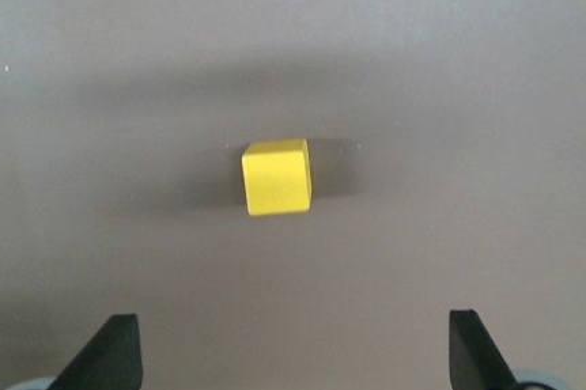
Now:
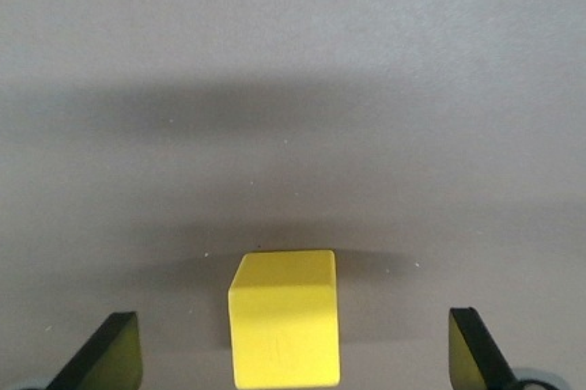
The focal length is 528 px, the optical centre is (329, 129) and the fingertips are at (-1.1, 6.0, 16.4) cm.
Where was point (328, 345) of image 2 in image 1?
[302, 187]
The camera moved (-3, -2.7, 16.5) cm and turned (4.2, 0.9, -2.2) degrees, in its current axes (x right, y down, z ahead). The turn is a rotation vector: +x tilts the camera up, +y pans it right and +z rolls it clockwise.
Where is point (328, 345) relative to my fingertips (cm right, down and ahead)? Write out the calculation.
Same point in image 1: (302, 187)
Lens distortion: small
Corrected for the turn = (302, 187) rotated by (-4.2, -0.9, 2.2) degrees = (290, 225)
Shift in y = 225 − 345 = -120 px
Pixels from centre = 225 − 129 = 96 px
Depth = (focal length × move down − pixels from centre × move ahead) / shift = (528 × (-2.7) − 96 × 16.5) / (-120) = (-1425.6 − 1584) / (-120) = -3009.6 / (-120) = 25.1 cm
Right of the camera = (x − centre x) × depth / focal length = (328 − 329) × 25.1 / 528 = 0.0 cm
Down from the camera = (y − centre y) × depth / focal length = (345 − 129) × 25.1 / 528 = 10.3 cm
Offset = (right, down, depth) − fingertips = (0.0, 10.3, 25.1) − (-1.1, 6.0, 16.4) = (1.1, 4.3, 8.7) cm
Between the fingers? no
